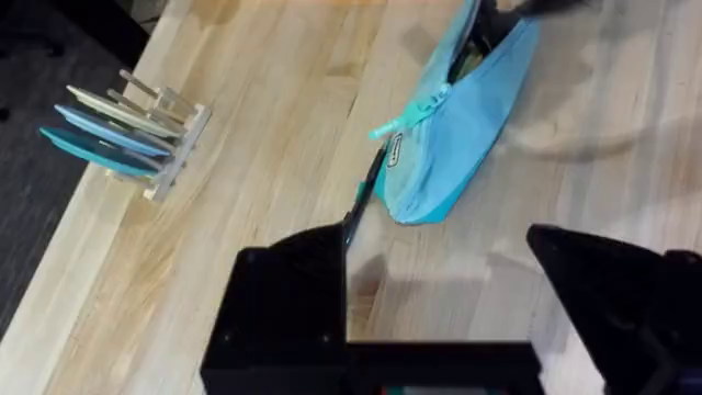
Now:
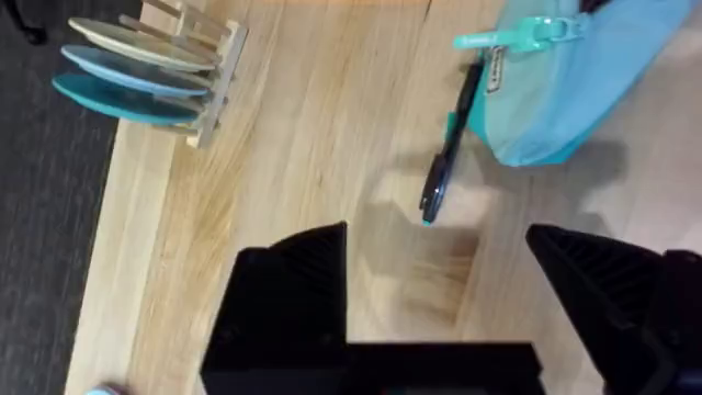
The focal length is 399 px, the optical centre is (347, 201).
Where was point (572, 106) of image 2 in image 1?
[438, 177]
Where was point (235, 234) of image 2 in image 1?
[173, 277]
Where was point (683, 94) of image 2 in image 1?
[517, 179]
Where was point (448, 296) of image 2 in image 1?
[353, 331]
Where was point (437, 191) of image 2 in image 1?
[346, 240]
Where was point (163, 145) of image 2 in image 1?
[120, 197]
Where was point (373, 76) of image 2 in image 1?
[306, 153]
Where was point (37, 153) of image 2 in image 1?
out of view
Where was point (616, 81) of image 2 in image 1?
[468, 163]
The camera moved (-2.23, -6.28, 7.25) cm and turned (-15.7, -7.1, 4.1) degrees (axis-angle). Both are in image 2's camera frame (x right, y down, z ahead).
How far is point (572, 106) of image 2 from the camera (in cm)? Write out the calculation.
Match in image 1: (438, 177)
Lens distortion: small
Without the rotation = (438, 177) rotated by (15.7, 7.1, -4.1) degrees = (493, 50)
Parallax in x = 493 - 572 = -79 px
Pixels from centre = 493 - 347 = 146 px
Depth = (focal length * move right - pixels from centre * move ahead) / parallax = (399 * (-2.23) - 146 * 7.25) / (-79) = (-889.77 - 1058.5) / (-79) = -1948.27 / (-79) = 24.7 cm
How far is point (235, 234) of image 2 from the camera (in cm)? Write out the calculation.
Match in image 1: (173, 277)
Lens distortion: small
Without the rotation = (173, 277) rotated by (15.7, 7.1, -4.1) degrees = (233, 176)
Parallax in y = 176 - 234 = -58 px
Pixels from centre = 176 - 201 = -25 px
Depth = (focal length * move down - pixels from centre * move ahead) / parallax = (399 * (-6.28) - (-25) * 7.25) / (-58) = (-2505.72 - (-181.25)) / (-58) = -2324.47 / (-58) = 40.1 cm
